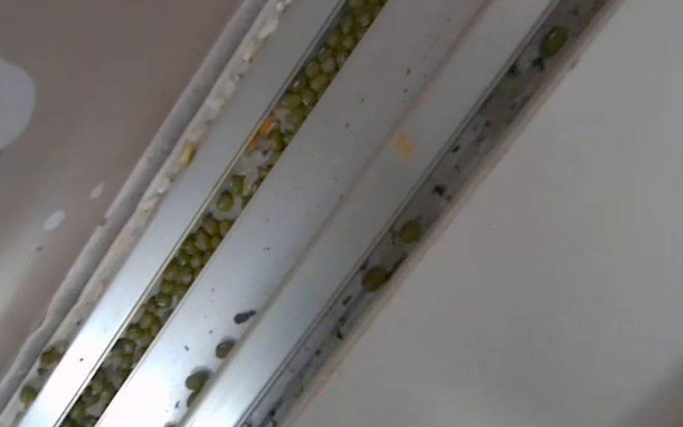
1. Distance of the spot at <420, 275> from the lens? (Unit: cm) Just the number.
8.9
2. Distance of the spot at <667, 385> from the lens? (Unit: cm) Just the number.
8.5
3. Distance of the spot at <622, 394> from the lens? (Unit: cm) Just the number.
8.6
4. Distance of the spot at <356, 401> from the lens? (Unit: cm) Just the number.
9.1
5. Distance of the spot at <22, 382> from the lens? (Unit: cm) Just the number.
15.0
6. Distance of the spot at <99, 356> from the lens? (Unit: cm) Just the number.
14.7
